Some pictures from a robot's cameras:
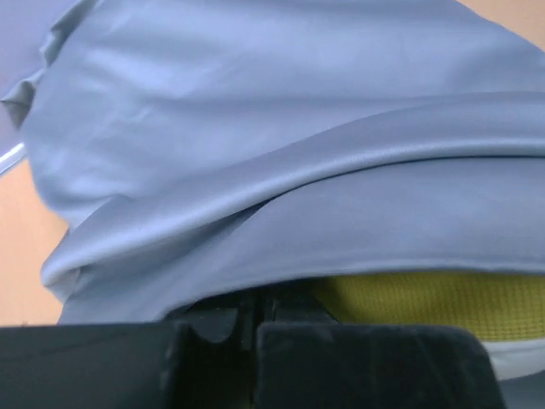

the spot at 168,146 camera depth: 0.28 metres
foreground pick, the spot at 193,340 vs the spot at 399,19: The spot at 193,340
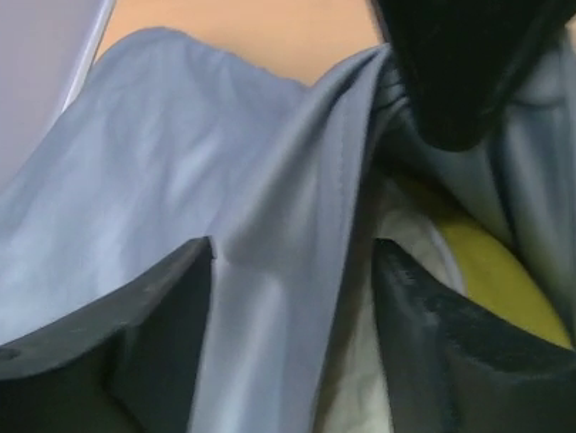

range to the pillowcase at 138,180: 0.42 metres
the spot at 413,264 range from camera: 0.12 metres
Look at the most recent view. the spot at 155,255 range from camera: 0.39 metres
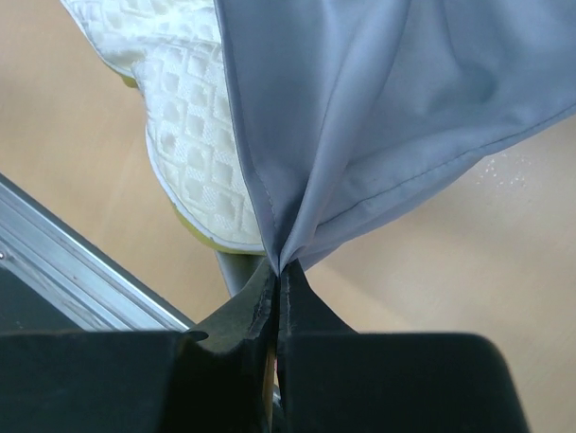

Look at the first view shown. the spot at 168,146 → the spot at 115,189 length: 0.05 metres
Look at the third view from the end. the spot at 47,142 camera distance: 0.33 metres
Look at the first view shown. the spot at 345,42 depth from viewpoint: 0.28 metres
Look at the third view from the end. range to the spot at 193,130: 0.28 metres
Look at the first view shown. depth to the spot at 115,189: 0.28 metres
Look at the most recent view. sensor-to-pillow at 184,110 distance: 0.18 metres
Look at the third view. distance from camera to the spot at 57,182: 0.41 metres
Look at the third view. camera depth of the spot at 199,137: 0.17 metres
